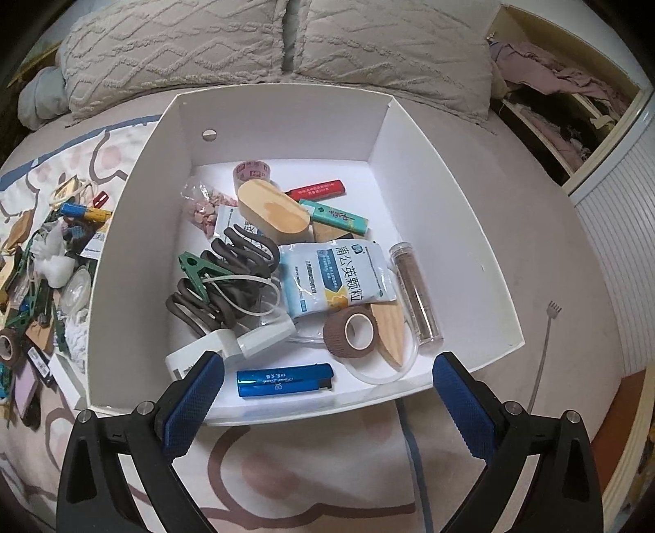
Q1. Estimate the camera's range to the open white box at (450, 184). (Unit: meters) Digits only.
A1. 0.19

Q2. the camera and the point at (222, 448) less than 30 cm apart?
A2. yep

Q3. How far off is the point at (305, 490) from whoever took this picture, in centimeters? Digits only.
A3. 16

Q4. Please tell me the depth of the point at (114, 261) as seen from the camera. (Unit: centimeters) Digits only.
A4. 12

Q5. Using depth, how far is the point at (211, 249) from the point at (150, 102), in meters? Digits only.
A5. 0.52

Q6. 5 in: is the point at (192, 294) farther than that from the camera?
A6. yep

